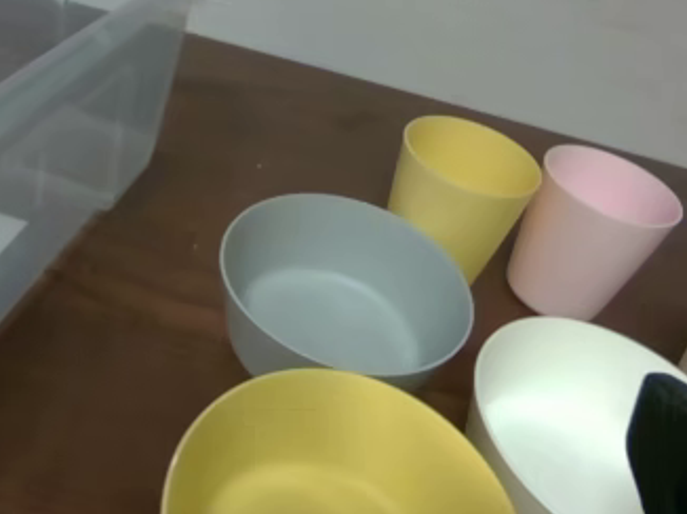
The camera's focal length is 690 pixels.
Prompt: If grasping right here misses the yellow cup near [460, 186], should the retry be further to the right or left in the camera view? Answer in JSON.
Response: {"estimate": "right"}

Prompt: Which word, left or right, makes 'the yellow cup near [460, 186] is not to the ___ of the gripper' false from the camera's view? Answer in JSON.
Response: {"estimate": "right"}

